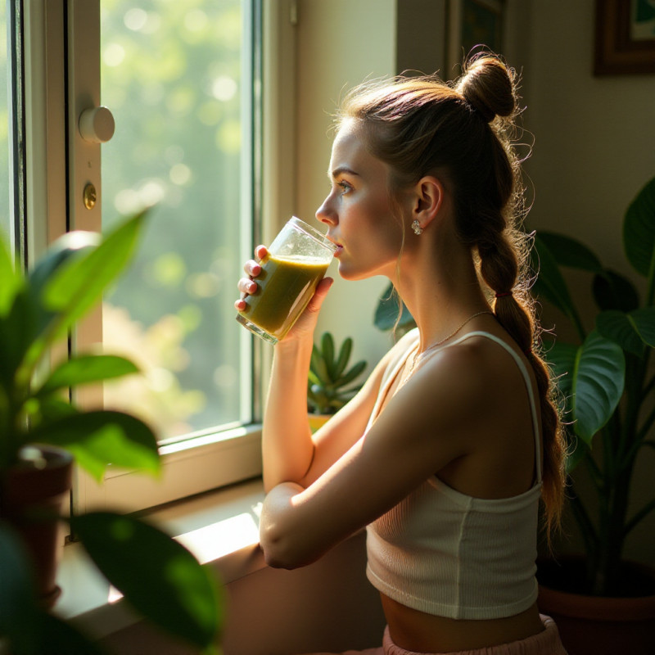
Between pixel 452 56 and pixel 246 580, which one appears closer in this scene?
pixel 246 580

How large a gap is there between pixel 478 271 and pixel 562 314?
1.05 metres

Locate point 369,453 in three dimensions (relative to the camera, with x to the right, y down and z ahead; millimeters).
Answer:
(62, 187, 1100)

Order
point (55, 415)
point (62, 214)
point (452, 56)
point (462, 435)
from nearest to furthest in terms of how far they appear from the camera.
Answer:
point (55, 415) → point (462, 435) → point (62, 214) → point (452, 56)

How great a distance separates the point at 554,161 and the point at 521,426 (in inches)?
52.8

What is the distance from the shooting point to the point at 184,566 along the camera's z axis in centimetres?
50

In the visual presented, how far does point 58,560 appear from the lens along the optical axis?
61 cm

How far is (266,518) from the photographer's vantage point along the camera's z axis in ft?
4.05

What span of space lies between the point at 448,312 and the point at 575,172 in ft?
3.89

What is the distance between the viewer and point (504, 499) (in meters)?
1.16

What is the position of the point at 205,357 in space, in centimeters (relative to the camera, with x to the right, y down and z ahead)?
(-28, 7, 172)

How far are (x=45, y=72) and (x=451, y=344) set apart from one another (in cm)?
82

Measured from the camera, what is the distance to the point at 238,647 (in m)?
1.39

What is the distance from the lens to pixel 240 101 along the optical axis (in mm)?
1753

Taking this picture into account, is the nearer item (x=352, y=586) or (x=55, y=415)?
(x=55, y=415)

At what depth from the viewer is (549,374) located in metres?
1.49

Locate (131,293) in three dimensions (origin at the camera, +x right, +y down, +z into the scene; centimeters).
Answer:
(-40, -7, 151)

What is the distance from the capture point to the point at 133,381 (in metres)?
1.53

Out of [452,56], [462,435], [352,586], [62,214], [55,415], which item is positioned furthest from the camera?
[452,56]

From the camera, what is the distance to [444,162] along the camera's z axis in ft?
4.03

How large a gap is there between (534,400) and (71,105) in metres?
0.93

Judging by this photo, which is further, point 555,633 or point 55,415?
point 555,633

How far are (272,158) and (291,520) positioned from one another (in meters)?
0.98
